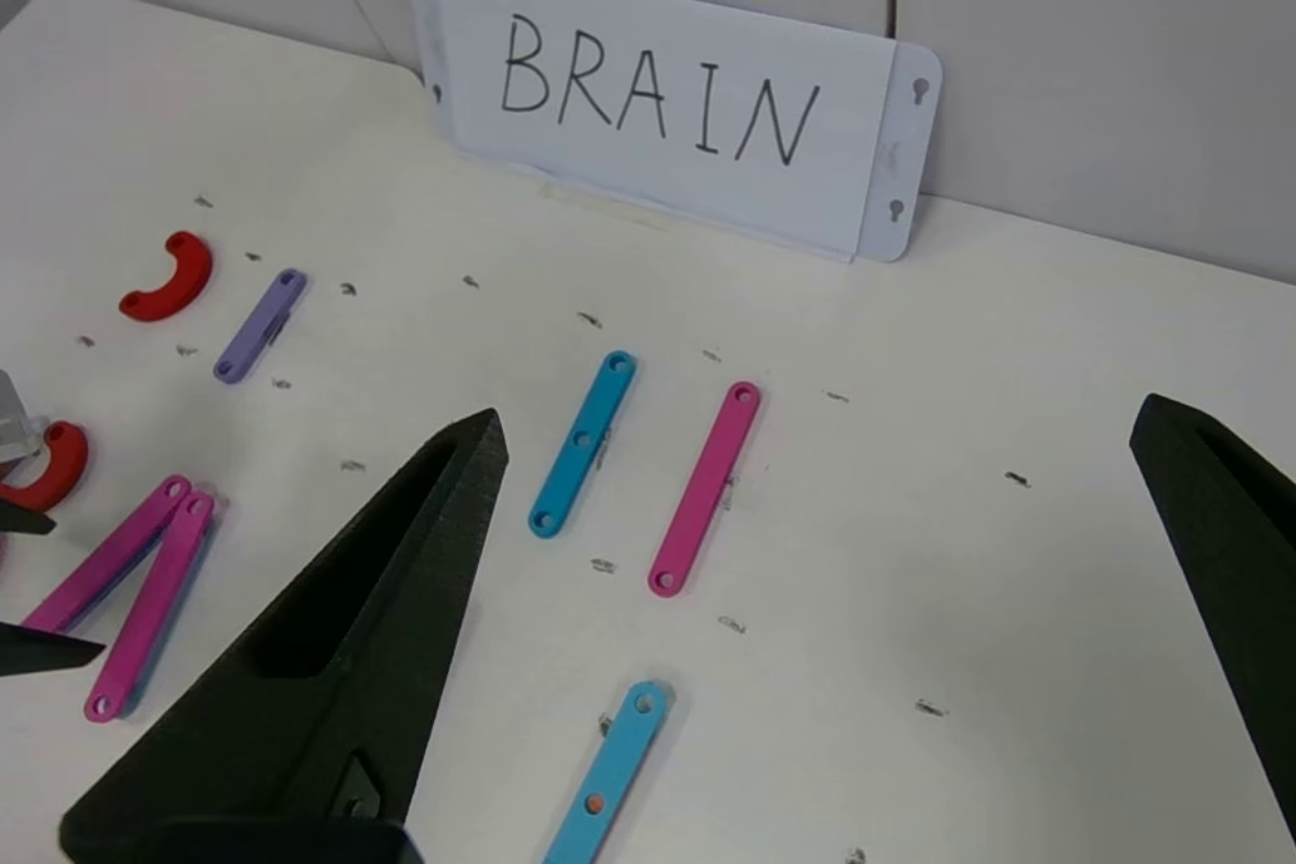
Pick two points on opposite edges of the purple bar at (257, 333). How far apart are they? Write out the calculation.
True size ≈ 8.7 cm
Edges: (223, 382), (300, 272)
Size in the image = sqrt((300 - 223)^2 + (382 - 272)^2) = 134 px
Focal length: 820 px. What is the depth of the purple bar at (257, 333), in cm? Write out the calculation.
Depth = focal length * true size / size in the image = 820 * 8.7 / 134 = 53.2 cm
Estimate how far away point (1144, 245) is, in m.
0.474
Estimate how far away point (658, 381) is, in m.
0.478
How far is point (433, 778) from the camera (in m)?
0.400
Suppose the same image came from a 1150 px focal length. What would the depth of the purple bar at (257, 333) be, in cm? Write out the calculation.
Depth = focal length * true size / size in the image = 1150 * 8.7 / 134 = 74.7 cm
